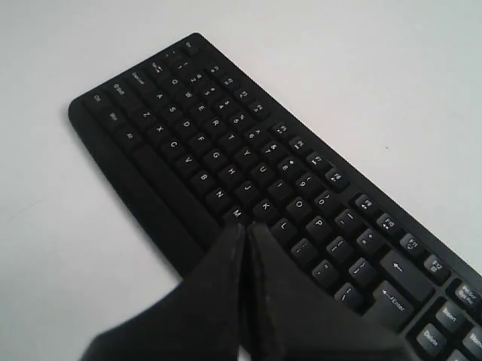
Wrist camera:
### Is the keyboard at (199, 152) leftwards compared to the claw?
yes

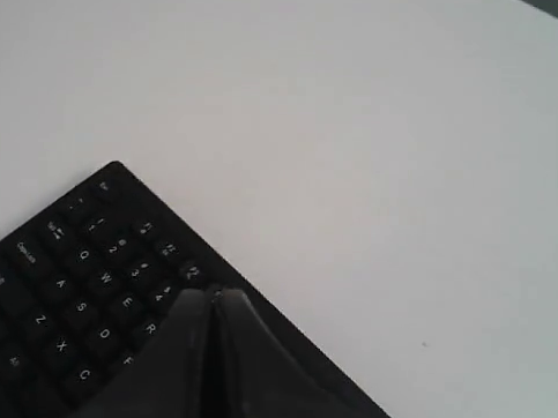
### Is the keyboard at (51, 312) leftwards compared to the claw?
yes

